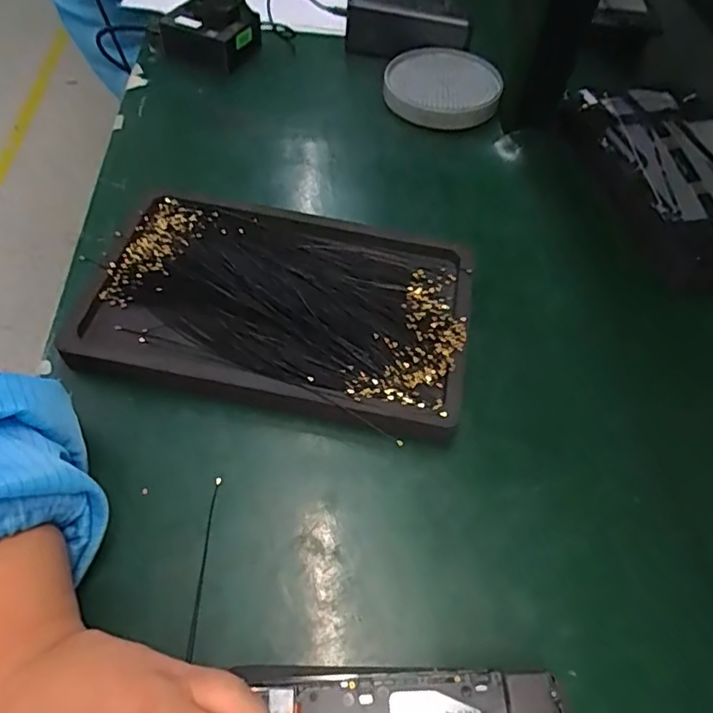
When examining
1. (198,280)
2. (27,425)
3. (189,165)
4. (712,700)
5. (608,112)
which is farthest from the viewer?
(608,112)

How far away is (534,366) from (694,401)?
11.0 centimetres

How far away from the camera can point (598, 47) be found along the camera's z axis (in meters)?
0.551

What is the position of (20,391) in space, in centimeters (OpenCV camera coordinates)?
(-14.6, 1.5, 24.2)

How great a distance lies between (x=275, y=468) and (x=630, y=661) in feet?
0.669

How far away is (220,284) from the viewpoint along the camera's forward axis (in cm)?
36.3

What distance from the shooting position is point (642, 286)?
41.9 centimetres

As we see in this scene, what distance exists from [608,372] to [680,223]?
0.492ft

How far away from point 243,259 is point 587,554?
0.274 meters

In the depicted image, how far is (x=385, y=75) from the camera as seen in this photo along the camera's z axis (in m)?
0.510

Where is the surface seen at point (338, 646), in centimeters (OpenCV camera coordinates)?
(-0.9, 14.0, 27.1)

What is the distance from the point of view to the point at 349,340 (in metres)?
0.346

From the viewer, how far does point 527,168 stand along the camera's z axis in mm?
479

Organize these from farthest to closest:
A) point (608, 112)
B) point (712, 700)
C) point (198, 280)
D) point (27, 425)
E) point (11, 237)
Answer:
1. point (11, 237)
2. point (608, 112)
3. point (198, 280)
4. point (712, 700)
5. point (27, 425)

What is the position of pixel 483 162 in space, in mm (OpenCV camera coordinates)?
(110, -169, 486)

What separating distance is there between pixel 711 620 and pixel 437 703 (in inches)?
6.02

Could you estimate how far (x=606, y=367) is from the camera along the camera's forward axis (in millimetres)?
379

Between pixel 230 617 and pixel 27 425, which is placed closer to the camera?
pixel 27 425

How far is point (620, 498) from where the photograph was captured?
324 millimetres

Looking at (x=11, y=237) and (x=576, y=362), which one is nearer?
(x=576, y=362)

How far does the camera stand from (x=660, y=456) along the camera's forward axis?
1.134 feet

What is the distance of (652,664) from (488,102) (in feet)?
1.446

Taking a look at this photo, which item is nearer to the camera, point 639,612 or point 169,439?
point 639,612
